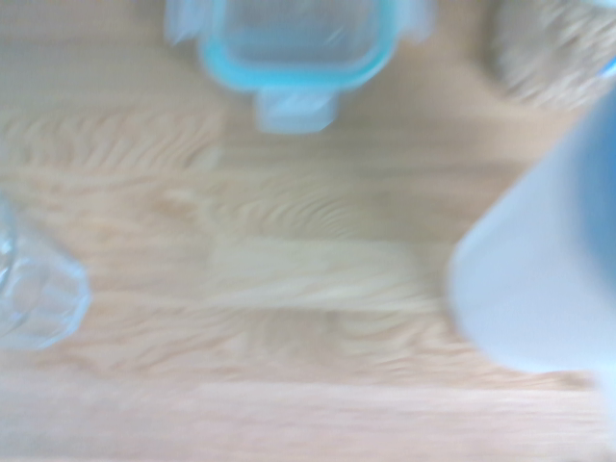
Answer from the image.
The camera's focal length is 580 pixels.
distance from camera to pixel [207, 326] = 16.4 inches
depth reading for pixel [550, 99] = 17.4 inches
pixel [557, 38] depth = 16.5 inches
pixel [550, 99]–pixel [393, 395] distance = 9.7 inches
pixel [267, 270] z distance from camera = 16.7 inches
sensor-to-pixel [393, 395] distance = 15.9 inches
